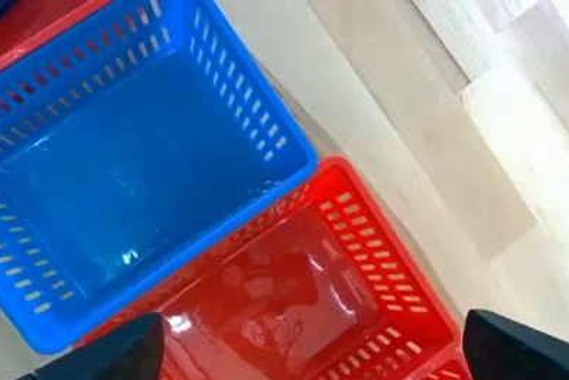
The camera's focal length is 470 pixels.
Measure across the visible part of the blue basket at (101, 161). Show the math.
Physical size ≈ 11.2 cm
Edges: (31, 53), (178, 268)
Size in pixels = √((178 - 31)² + (268 - 53)²) = 260 px
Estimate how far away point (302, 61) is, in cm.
27.4
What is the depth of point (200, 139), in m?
0.264
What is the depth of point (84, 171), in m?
0.257
